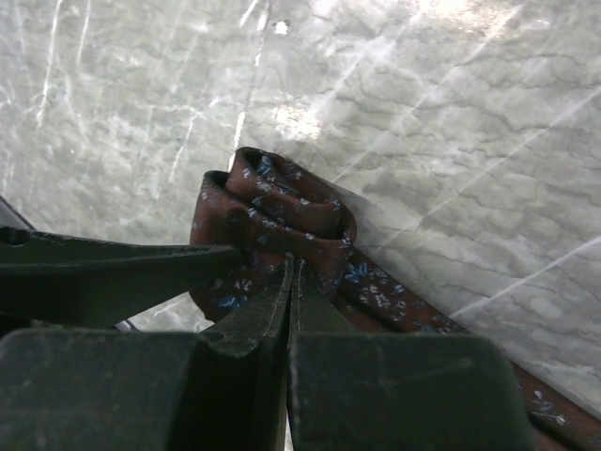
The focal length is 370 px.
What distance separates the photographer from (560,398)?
0.137 metres

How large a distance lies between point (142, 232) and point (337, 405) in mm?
259

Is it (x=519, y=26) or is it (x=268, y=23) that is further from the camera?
(x=268, y=23)

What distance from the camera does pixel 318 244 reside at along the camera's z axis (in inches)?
5.60

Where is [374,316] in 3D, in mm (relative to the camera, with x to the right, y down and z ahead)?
(29, 40, 159)

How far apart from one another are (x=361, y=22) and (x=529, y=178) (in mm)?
83

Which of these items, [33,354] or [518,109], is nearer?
[33,354]

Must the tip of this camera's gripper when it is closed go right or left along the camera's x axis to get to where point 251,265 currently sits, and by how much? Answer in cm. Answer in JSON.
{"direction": "left", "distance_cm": 1.9}

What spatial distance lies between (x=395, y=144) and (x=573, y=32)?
63mm

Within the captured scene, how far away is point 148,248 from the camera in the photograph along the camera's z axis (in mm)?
139

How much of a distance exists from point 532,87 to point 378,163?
5.8 cm

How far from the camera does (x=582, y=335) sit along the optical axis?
12.9 cm

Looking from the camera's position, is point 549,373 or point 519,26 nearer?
point 519,26

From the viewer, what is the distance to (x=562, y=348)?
13.4cm

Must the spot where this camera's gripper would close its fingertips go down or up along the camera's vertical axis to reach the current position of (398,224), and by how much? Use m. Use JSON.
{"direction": "up", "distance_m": 0.018}

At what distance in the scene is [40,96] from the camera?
28.0cm

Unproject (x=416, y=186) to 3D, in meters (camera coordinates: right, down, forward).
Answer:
(0.043, -0.015, 0.146)

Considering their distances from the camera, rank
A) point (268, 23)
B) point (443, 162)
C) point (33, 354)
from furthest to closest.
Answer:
point (268, 23)
point (443, 162)
point (33, 354)

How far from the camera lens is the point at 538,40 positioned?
11.2 centimetres

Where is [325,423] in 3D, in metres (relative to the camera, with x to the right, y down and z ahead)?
(0.001, 0.016, 0.029)

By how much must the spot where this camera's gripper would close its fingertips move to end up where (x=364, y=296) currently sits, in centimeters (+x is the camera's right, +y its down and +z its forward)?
(3.0, 1.3, 0.9)

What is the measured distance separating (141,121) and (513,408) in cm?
24.0

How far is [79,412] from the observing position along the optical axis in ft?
0.098

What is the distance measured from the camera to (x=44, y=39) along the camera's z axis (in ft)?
0.836

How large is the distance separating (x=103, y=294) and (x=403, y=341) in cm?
13.7

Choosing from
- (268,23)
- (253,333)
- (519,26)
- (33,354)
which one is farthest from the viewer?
(268,23)

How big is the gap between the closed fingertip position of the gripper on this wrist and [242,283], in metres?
0.029
